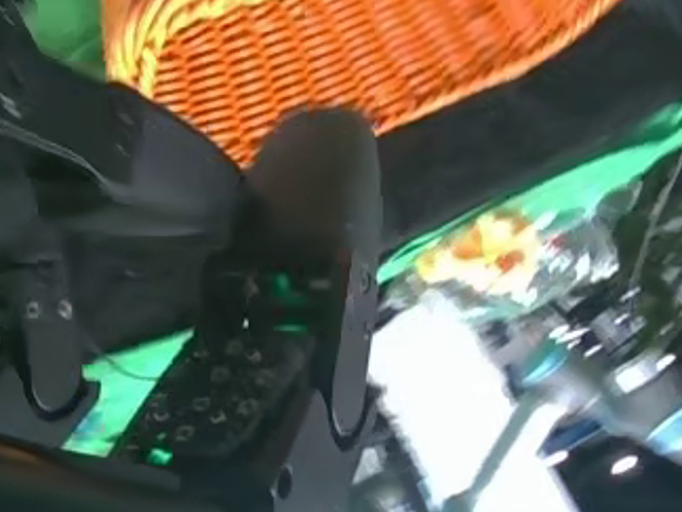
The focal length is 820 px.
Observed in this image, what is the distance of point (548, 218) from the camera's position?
102.4 cm

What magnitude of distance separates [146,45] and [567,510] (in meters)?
1.957

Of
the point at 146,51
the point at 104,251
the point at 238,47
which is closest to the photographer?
the point at 146,51

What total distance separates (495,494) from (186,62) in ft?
4.828

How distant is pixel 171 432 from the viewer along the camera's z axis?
0.134 metres

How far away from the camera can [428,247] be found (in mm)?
1010

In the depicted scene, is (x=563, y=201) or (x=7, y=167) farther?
(x=563, y=201)

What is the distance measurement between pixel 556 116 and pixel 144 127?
0.909 m

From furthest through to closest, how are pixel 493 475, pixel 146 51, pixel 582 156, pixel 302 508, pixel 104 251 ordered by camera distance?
1. pixel 493 475
2. pixel 582 156
3. pixel 104 251
4. pixel 146 51
5. pixel 302 508

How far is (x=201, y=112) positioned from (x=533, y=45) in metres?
0.194

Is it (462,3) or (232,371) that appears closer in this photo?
(232,371)

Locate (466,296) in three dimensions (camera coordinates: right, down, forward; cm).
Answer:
(15.2, 5.1, 103.7)

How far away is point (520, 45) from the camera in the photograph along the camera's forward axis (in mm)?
470

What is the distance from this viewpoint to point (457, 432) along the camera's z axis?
1.997 m

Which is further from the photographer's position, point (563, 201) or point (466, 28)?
point (563, 201)

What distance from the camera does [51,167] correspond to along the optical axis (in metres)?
0.118

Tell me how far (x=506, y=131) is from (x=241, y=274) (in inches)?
33.70

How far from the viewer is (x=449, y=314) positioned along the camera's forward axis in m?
1.069

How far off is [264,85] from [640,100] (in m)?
0.708

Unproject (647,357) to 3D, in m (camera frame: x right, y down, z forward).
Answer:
(0.420, 0.142, 1.180)

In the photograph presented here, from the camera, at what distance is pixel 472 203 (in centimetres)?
94.9

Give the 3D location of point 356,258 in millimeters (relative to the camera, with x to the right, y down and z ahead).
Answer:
(2, 0, 147)

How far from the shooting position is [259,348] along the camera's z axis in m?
0.144
